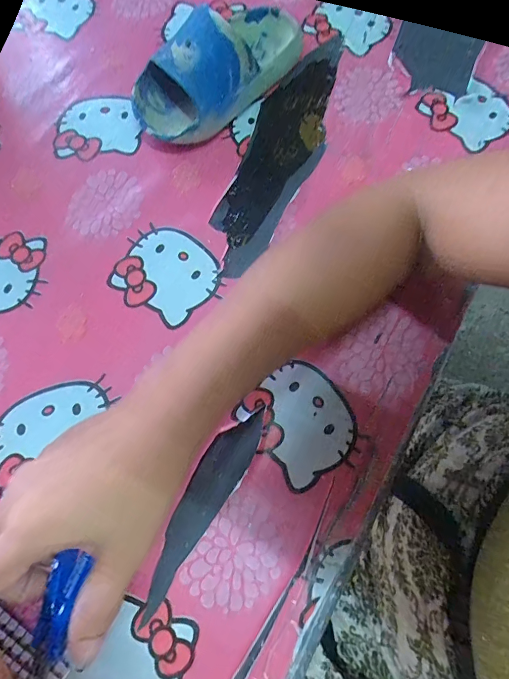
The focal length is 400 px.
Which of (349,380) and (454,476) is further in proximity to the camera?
(454,476)

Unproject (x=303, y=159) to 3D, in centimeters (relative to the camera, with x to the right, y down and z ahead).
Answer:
(4.2, -15.3, 34.3)

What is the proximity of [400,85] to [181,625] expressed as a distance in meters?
0.47

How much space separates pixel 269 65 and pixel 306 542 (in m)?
0.39

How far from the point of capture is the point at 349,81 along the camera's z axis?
37.7 centimetres

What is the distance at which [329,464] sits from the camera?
269 mm

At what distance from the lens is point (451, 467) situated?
338 millimetres

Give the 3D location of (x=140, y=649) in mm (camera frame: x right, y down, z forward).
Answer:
(-69, 188, 238)

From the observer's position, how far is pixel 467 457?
336 mm

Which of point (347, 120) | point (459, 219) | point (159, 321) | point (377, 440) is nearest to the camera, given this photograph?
point (459, 219)

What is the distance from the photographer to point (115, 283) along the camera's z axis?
0.32 metres

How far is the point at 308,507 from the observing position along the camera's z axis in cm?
26.0

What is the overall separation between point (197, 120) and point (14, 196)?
0.554ft

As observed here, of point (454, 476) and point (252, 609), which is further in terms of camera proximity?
point (454, 476)

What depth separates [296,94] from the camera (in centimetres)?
37.1

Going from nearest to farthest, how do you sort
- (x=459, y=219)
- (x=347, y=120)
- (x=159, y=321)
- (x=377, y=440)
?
(x=459, y=219)
(x=377, y=440)
(x=159, y=321)
(x=347, y=120)

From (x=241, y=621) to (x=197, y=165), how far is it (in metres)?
0.34

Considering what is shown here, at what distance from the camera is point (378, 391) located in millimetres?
283

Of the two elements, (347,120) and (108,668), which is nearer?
(108,668)

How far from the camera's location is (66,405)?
287 millimetres

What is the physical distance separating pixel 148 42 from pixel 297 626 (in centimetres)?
51.4

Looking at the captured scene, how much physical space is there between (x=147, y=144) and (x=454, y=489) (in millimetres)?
392

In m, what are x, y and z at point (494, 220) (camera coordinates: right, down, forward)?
(0.137, -0.068, 0.229)
